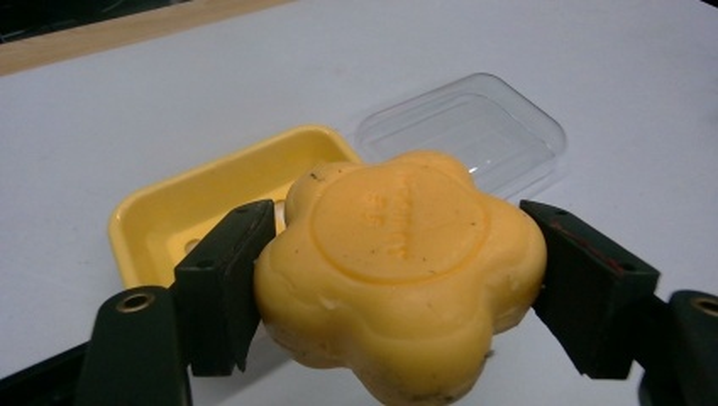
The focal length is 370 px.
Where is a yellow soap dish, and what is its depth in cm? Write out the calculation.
Location: (182, 203)
Edges: (117, 260), (322, 126)
Size in pixels = √((322 - 117)² + (260 - 126)²) = 245 px
Real size ≈ 12.5 cm
Distance = focal length · real size / size in pixels = 370 · 12.5 / 245 = 18.9 cm
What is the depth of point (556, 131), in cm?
27.7
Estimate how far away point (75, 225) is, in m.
0.213
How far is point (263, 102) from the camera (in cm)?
28.2
